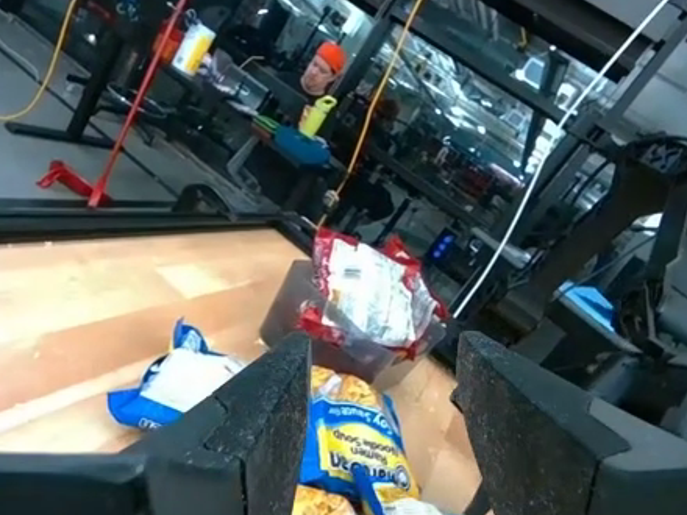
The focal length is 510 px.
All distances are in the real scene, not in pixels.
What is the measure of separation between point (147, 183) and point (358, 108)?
1368 millimetres

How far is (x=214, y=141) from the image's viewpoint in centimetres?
352.4

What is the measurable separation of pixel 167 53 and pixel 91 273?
2.10m

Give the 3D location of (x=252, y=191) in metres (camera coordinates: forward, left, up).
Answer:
(2.897, 0.526, 0.380)

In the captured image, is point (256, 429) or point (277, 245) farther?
point (277, 245)

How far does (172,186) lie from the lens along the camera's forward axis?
3.22 meters

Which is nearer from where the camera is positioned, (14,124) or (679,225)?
(679,225)

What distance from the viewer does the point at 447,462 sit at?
1.705 feet

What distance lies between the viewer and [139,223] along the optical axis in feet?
1.77

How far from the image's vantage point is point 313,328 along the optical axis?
0.47m

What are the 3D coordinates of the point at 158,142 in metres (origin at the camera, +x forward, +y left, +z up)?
(3.588, 1.324, 0.819)

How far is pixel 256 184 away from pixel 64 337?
256.3 centimetres

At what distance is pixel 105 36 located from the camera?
2662 millimetres

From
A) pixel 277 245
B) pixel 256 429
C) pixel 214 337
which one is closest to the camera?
pixel 256 429

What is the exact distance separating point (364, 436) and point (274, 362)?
0.29m

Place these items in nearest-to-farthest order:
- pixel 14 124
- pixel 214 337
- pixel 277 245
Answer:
1. pixel 214 337
2. pixel 277 245
3. pixel 14 124

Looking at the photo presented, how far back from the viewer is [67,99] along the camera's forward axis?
330.9 cm

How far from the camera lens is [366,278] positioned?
50.1 cm

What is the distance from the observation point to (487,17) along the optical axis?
10.504 feet

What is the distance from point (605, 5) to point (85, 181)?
2996 millimetres

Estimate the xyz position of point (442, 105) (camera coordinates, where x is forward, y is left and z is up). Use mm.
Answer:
(3353, -652, 1004)

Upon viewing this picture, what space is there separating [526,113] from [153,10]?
2.28 m

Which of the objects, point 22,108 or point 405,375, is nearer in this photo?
point 405,375
